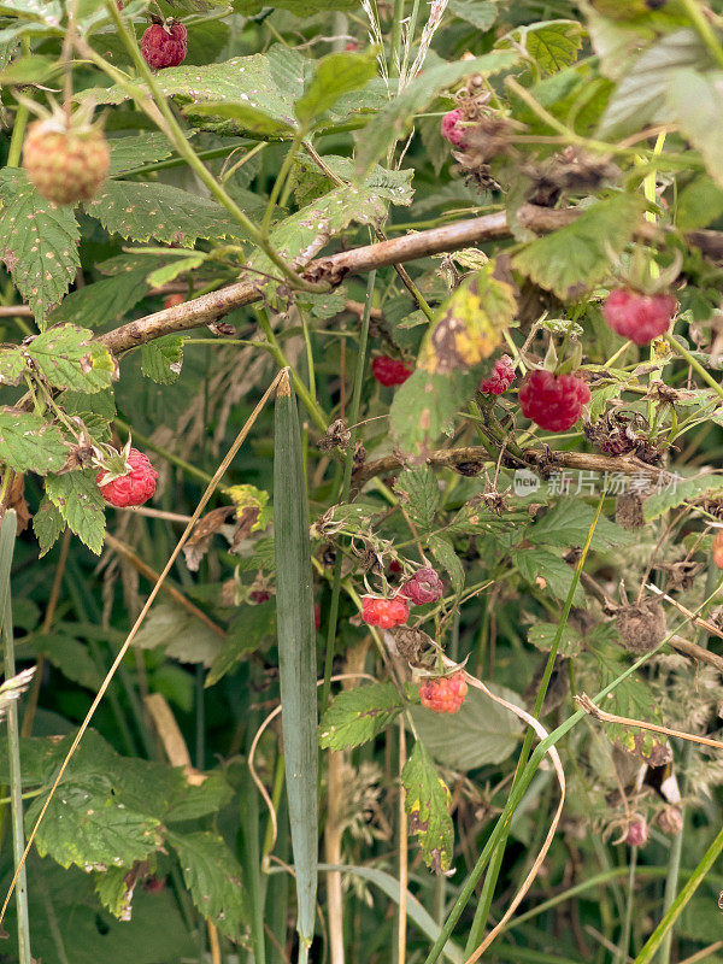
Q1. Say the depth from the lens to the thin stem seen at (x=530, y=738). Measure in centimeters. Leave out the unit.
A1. 42.6

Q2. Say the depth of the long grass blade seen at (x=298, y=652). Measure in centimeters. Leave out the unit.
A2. 39.6

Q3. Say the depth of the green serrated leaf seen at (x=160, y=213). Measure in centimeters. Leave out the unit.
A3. 42.3

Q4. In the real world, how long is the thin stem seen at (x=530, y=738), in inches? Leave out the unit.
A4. 5.8

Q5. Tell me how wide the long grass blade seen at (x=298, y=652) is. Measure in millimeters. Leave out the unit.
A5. 10

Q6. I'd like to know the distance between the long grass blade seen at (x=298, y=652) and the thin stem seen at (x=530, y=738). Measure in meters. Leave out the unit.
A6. 0.085

